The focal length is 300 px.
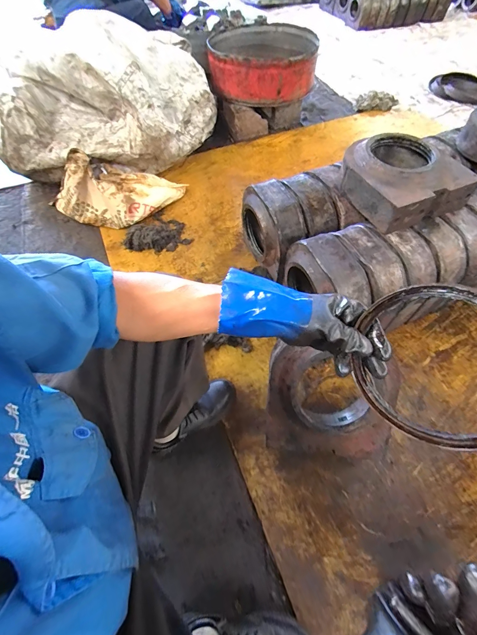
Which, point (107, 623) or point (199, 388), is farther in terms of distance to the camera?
point (199, 388)

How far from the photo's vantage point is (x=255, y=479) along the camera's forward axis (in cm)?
78.4

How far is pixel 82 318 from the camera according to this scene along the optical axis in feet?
1.177

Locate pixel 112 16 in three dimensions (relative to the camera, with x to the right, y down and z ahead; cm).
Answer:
(-48.8, -117.2, 109.8)

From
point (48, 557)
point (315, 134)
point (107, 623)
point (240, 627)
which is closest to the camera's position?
point (48, 557)

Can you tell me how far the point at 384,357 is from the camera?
1.291 ft

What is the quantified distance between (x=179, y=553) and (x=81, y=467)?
537 millimetres

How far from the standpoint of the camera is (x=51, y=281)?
33.9 cm

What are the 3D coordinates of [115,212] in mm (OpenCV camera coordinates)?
(-486, -420, 1175)

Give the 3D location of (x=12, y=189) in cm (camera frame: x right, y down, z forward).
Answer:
(-107.0, -61.4, 140.9)

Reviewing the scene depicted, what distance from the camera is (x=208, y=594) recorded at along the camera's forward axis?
0.681m

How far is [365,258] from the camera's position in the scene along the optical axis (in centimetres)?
76.0

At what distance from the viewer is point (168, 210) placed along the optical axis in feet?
4.343

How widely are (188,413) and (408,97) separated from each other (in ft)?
8.264

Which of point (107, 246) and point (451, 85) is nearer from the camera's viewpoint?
point (107, 246)

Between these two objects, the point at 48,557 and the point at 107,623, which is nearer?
the point at 48,557

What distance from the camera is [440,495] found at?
758mm

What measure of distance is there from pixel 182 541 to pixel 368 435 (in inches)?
19.28

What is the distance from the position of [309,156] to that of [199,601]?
1.762 meters

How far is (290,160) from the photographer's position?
153.2 centimetres

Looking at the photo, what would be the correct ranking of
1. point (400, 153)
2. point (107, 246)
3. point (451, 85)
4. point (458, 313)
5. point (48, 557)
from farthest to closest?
point (451, 85) > point (107, 246) > point (458, 313) > point (400, 153) > point (48, 557)

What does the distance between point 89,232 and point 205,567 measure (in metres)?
1.223

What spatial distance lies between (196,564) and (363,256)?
809 millimetres
